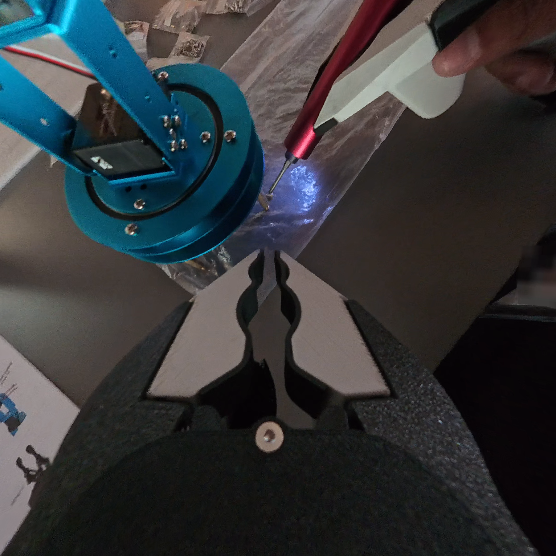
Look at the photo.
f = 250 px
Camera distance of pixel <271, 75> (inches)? 9.0in
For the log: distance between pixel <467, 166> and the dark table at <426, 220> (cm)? 4.8cm
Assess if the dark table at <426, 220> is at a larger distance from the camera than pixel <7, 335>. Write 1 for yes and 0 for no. 0
